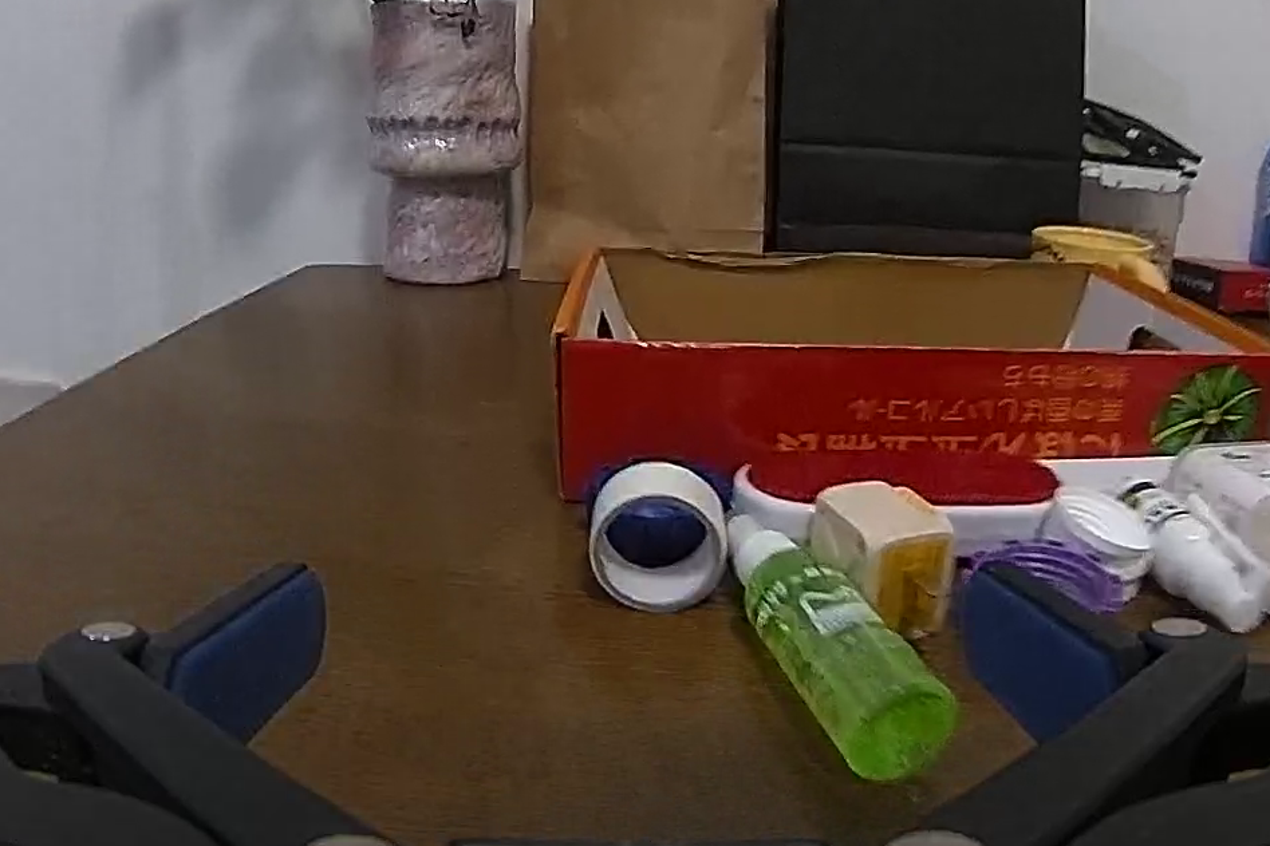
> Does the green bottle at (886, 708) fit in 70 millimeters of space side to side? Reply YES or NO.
YES
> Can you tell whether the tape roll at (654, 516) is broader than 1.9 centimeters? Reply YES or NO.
YES
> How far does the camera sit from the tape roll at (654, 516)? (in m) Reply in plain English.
The range from the camera to the tape roll at (654, 516) is 0.330 meters.
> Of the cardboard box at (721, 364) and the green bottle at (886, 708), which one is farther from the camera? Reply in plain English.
Given the green bottle at (886, 708) and the cardboard box at (721, 364), the farther one from the lens is the cardboard box.
